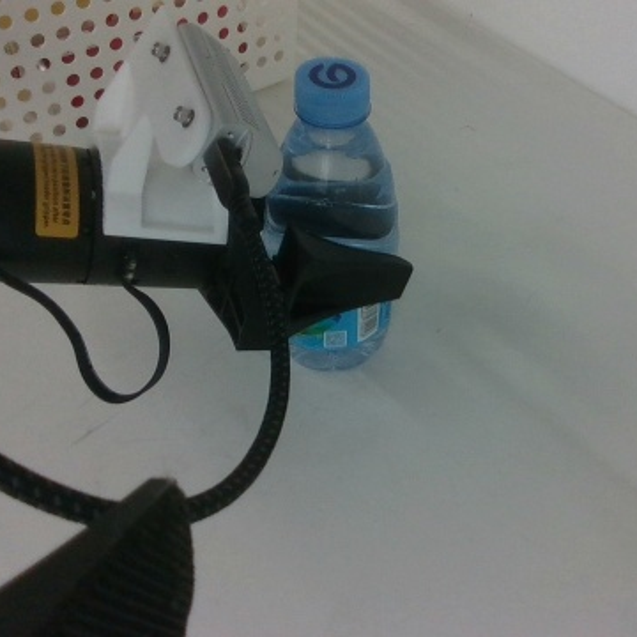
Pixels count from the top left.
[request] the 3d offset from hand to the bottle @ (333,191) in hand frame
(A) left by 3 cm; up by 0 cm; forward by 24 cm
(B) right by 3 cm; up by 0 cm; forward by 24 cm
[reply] (A) left by 3 cm; up by 0 cm; forward by 24 cm
